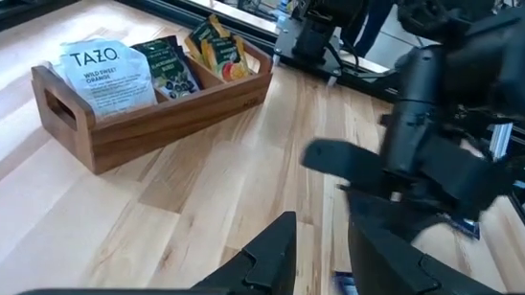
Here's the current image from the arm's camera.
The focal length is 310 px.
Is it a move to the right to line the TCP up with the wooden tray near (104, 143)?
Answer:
no
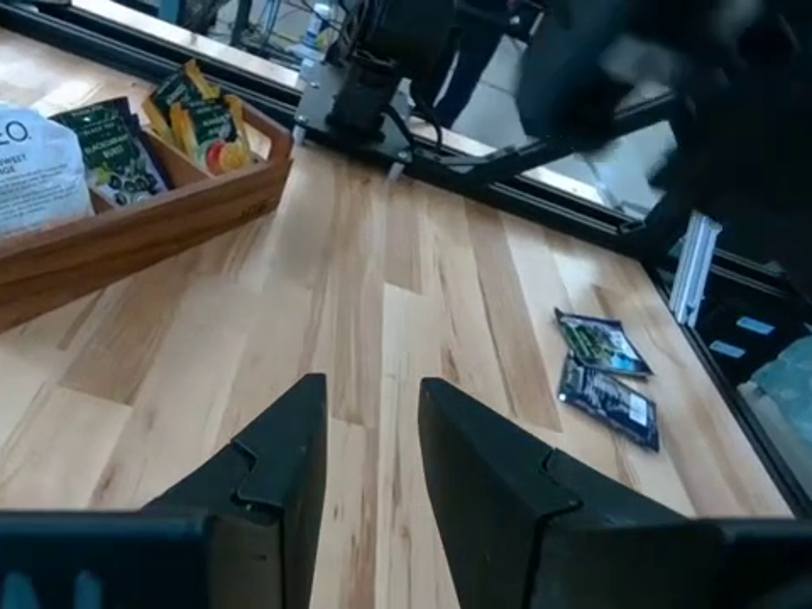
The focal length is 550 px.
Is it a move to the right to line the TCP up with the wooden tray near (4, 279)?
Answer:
no
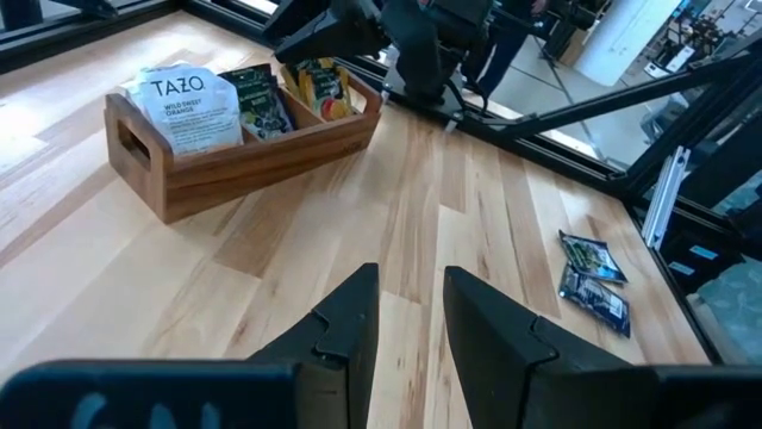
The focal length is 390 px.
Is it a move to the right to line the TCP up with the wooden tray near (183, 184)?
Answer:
no
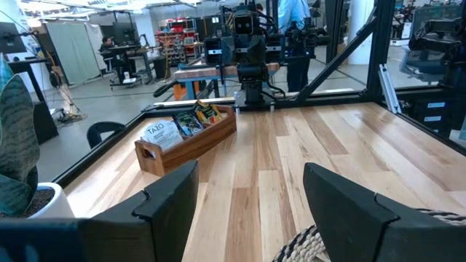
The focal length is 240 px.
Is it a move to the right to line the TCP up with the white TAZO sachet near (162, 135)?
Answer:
no
